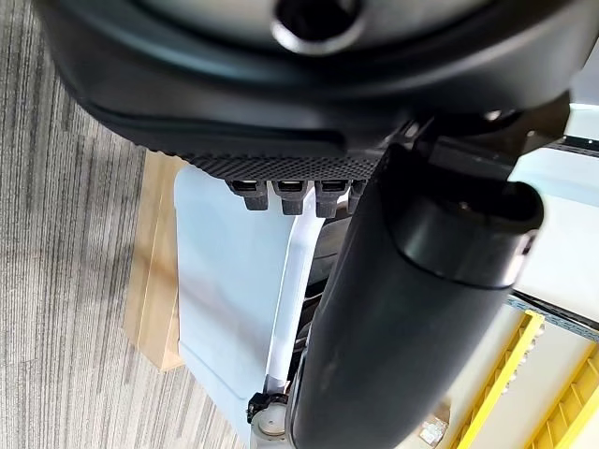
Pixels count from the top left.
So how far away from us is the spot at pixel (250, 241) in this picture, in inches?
I'd say 15.4 inches.
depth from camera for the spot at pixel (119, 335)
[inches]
The spot at pixel (119, 335) sits about 27.3 inches away.
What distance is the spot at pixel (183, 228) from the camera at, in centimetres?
Around 50.9 centimetres.
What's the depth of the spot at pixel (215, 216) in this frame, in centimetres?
Its depth is about 43.7 centimetres.
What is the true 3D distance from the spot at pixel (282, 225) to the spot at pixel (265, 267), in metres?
It's about 0.073 metres.
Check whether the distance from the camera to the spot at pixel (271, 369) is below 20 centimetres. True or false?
False
